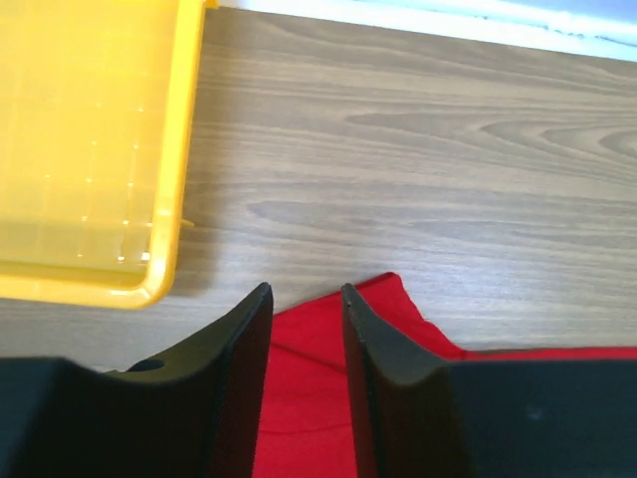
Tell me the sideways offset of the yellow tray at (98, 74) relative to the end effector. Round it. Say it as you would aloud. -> six inches to the left
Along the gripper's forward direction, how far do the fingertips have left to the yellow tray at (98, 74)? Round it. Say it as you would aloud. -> seven inches
